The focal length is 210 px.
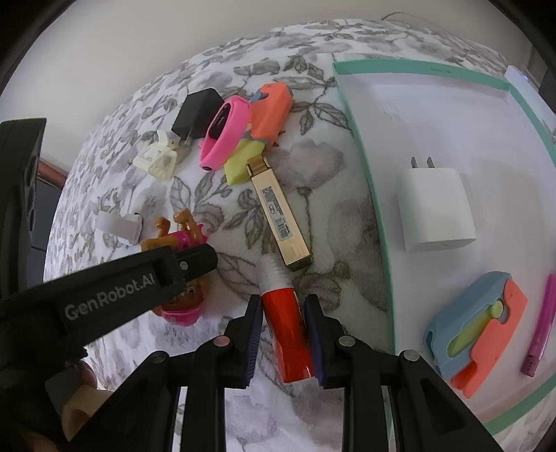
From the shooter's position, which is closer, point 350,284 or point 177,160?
point 350,284

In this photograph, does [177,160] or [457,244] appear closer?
[457,244]

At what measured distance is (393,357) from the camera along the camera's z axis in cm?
6.8

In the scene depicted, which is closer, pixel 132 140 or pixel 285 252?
pixel 285 252

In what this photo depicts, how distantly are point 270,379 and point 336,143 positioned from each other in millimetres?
173

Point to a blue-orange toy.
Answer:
(476, 327)

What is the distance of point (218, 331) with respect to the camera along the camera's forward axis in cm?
13.8

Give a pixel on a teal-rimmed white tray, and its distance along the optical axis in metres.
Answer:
(389, 142), 0.129 metres

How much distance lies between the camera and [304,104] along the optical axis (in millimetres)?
163

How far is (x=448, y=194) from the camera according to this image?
8.5cm

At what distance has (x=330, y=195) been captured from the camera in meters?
0.136

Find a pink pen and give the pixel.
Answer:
[540, 327]

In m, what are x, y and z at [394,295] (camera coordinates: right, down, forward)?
(0.064, 0.029, 0.107)

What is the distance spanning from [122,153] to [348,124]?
345mm

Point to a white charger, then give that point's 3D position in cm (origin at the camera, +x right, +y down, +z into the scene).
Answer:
(435,212), at (7.7, -1.7, 8.6)

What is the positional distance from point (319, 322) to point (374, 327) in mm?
44

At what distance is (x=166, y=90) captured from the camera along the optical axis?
276 mm

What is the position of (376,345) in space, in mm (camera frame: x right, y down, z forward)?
(55, 58, 107)

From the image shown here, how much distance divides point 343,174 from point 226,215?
0.091m

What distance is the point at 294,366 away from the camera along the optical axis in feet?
0.316

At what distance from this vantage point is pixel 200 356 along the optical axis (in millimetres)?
67
